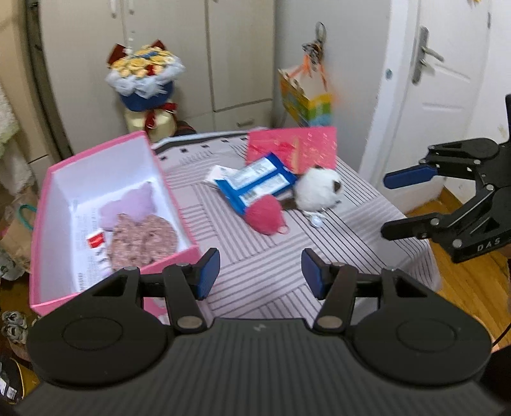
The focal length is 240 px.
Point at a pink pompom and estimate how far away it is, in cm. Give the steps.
Location: (264, 218)
Edges: (254, 202), (279, 232)
Size in pixels = √((279 − 254)² + (232 − 202)²) = 39 px
Actual size ≈ 6.1 cm
Depth = focal length × actual size / size in pixels = 240 × 6.1 / 39 = 37.5 cm
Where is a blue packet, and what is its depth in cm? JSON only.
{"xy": [255, 182], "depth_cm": 40.9}
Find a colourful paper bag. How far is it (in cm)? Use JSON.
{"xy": [306, 99], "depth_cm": 78.6}
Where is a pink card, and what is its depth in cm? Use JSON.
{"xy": [296, 147], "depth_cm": 44.0}
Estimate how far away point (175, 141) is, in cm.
58.3
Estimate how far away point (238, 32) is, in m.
0.907
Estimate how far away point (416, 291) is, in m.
0.070
